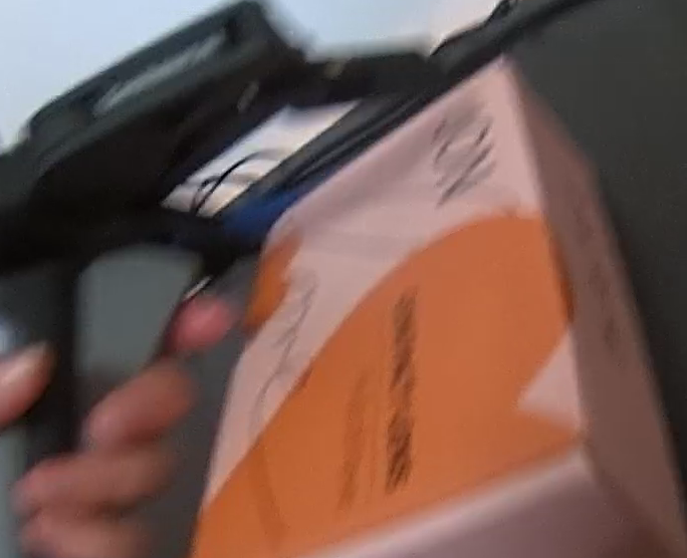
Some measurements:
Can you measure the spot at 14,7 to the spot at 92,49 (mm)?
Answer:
~74 millimeters
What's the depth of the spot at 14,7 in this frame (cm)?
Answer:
~51.4 centimeters
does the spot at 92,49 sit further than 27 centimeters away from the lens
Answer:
Yes
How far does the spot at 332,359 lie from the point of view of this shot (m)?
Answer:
~0.215 meters
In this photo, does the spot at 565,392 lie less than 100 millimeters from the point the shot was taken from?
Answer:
No
